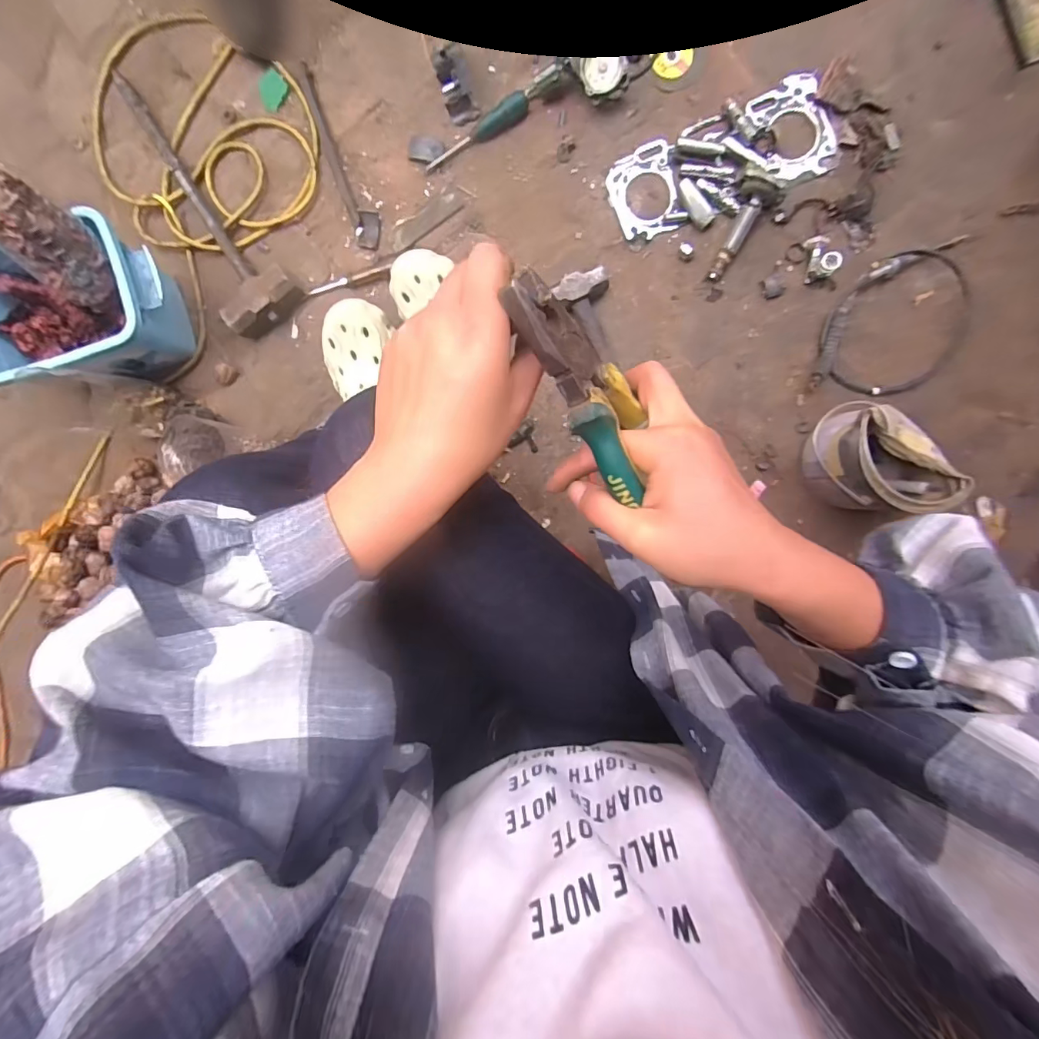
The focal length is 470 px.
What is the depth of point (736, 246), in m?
0.677
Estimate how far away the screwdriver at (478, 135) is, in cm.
71.5
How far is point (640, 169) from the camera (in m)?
0.716
